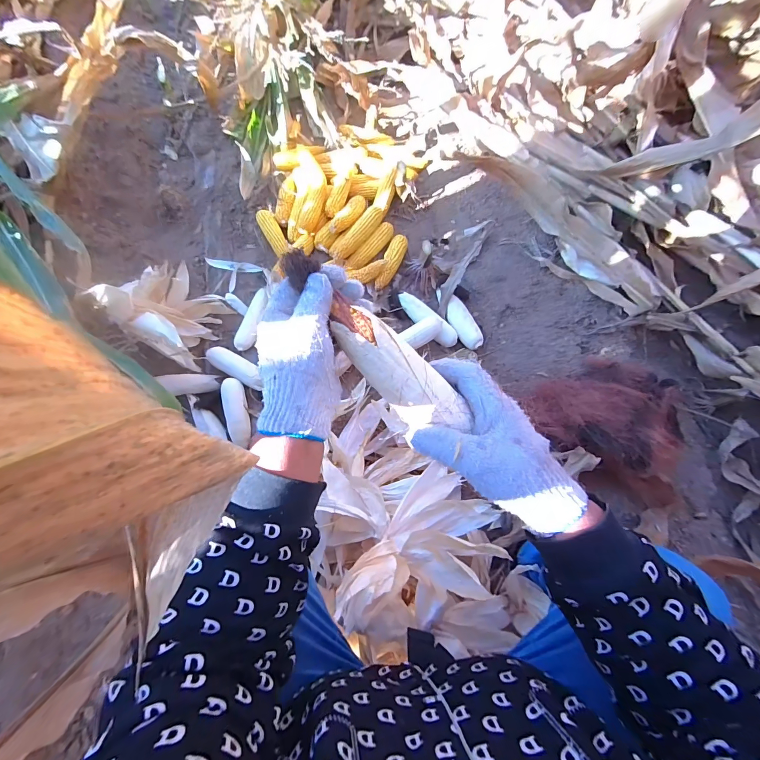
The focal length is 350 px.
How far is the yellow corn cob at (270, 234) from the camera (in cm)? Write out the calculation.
Edges: (259, 210), (284, 254)
Physical size ≈ 14.9 cm
Size in the image = √((284 - 259)² + (254 - 210)²) = 51 px
Distance from the camera = focal length · physical size / size in the image = 350 · 14.9 / 51 = 102.3 cm
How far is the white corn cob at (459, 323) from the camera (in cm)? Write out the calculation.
Edges: (438, 288), (477, 349)
Physical size ≈ 19.8 cm
Size in the image = √((477 - 438)² + (349 - 288)²) = 72 px
Distance from the camera = focal length · physical size / size in the image = 350 · 19.8 / 72 = 96.2 cm
